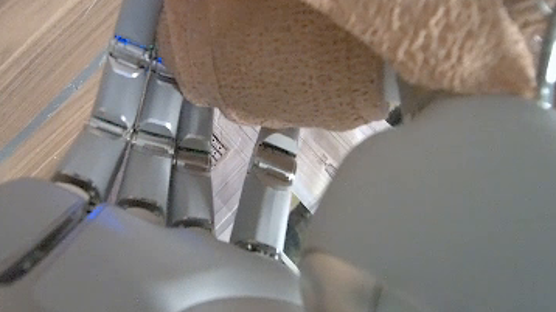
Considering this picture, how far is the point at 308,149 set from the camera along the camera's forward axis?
2.087 ft

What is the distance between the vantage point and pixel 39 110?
34.3 cm

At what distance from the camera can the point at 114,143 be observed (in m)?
0.100

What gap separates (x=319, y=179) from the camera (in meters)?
0.630

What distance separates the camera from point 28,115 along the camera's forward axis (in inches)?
13.22

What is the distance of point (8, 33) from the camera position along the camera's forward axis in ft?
0.804

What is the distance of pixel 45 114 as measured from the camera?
35.5 centimetres

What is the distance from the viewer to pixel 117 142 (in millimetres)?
101
